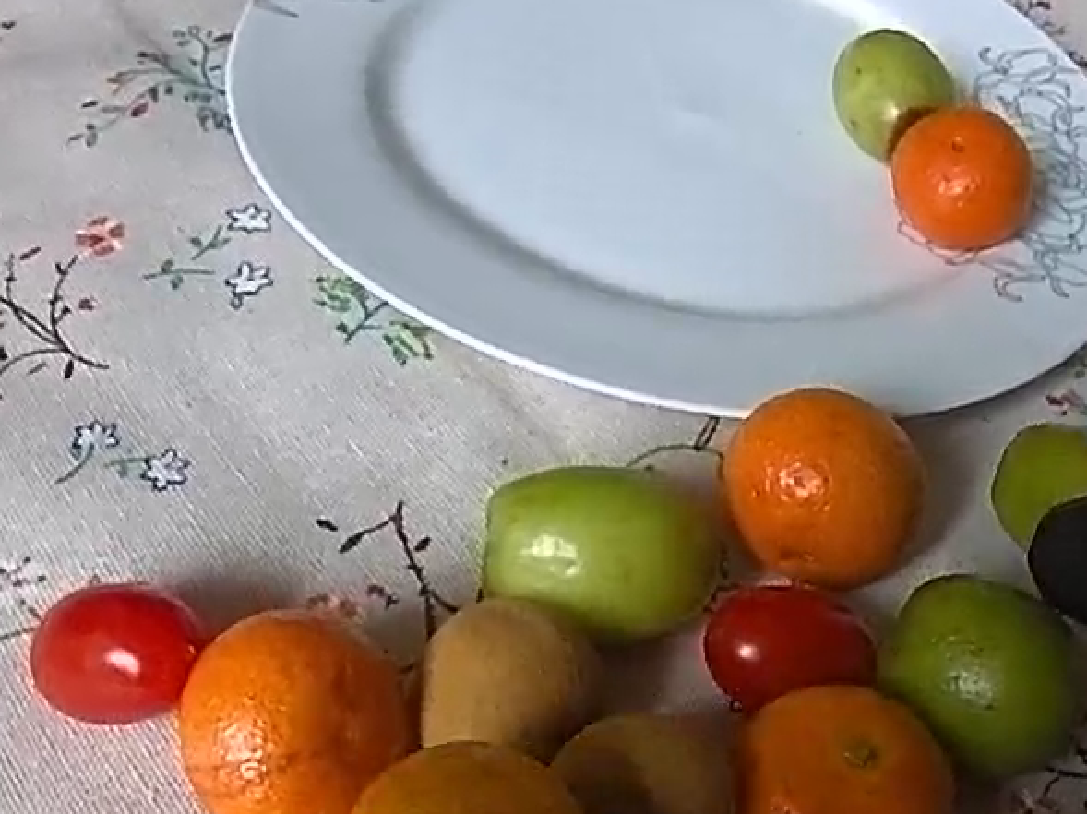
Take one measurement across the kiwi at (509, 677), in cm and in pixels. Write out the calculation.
Actual size ≈ 2.5 cm
Endpoints: (421, 667), (603, 688)
Size in pixels = √((603 − 421)² + (688 − 667)²) = 183 px
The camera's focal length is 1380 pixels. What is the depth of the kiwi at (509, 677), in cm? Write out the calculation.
Depth = focal length × actual size ÷ size in pixels = 1380 × 2.5 ÷ 183 = 18.9 cm
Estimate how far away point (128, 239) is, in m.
0.263
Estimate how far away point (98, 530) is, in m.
0.221
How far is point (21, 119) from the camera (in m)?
0.285
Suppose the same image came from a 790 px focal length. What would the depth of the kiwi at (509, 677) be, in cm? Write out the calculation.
Depth = focal length × actual size ÷ size in pixels = 790 × 2.5 ÷ 183 = 10.8 cm
